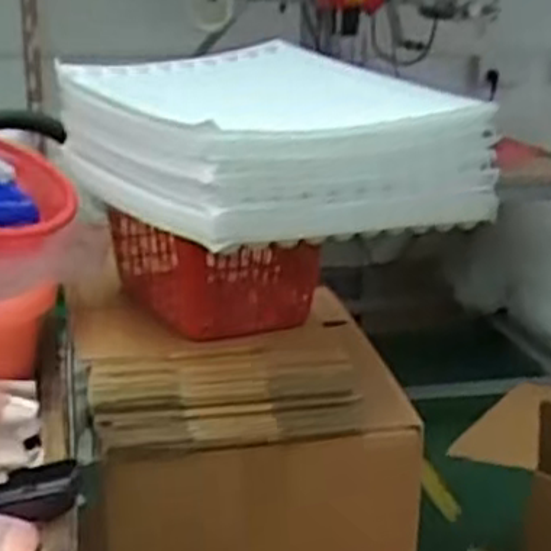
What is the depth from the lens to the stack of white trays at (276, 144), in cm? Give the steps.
Edge pixels: (61, 153), (496, 108)
Actual span parallel to the image plane ≈ 43.7 cm
Span in pixels = √((496 - 61)² + (153 - 108)²) = 437 px
Focal length ≈ 920 px
Distance from the camera = focal length · actual span / span in pixels = 920 · 43.7 / 437 = 92.0 cm
